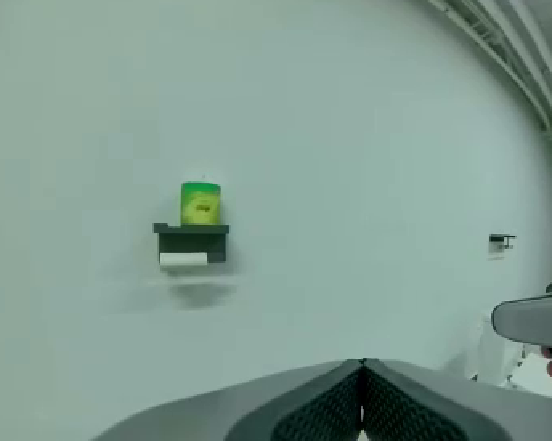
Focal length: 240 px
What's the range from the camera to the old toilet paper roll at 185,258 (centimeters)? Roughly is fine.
56 centimeters.
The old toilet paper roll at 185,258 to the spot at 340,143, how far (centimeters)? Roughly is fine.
60 centimeters.
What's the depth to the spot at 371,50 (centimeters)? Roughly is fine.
87 centimeters.
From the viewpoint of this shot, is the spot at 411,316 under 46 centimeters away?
No.
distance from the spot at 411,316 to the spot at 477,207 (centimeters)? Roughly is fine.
83 centimeters.
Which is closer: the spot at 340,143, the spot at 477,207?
The spot at 340,143.
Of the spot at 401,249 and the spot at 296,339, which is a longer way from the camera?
The spot at 401,249.
